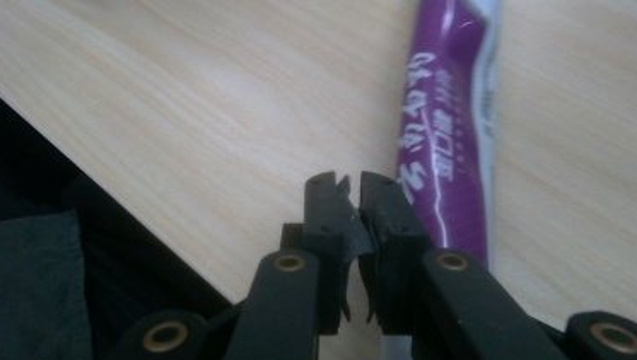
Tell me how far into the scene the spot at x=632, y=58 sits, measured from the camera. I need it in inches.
Maybe 6.1 in.
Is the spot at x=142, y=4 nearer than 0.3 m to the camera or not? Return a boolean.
True
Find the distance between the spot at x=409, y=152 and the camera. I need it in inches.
Roughly 4.2 in.
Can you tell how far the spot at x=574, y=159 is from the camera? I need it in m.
Roughly 0.140 m from the viewpoint.
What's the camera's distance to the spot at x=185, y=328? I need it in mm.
Roughly 57 mm.
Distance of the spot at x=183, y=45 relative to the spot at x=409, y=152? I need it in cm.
Estimated: 11.9 cm.
